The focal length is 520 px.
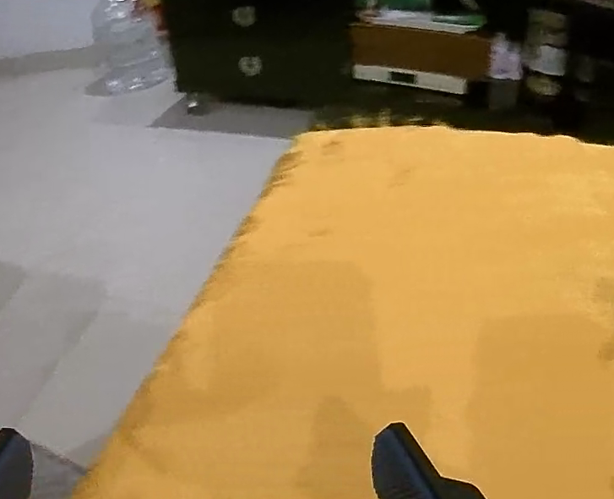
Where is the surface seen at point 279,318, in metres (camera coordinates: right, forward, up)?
(-0.017, 0.325, -0.043)

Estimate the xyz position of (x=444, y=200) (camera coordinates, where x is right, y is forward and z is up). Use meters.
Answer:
(0.115, 0.423, 0.042)

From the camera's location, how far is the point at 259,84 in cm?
135.9

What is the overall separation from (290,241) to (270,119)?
1097 mm

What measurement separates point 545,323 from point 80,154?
1.341 m

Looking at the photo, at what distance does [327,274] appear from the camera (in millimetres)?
356

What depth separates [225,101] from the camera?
1.533 m

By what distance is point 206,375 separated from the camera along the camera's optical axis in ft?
0.950

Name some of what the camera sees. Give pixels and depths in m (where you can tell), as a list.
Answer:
- black cabinet (376, 33): 1.230 m
- large water bottle (131, 41)
- yellow cloth (376, 295): 0.339 m

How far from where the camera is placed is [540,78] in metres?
1.284

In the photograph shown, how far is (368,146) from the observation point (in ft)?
1.602

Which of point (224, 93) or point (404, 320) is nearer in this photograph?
point (404, 320)

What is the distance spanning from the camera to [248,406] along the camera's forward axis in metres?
0.274

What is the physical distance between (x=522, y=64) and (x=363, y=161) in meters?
1.108

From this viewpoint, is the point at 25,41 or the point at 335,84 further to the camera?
the point at 25,41

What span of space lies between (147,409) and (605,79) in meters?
1.179

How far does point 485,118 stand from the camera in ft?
4.140

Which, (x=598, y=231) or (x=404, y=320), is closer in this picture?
(x=404, y=320)
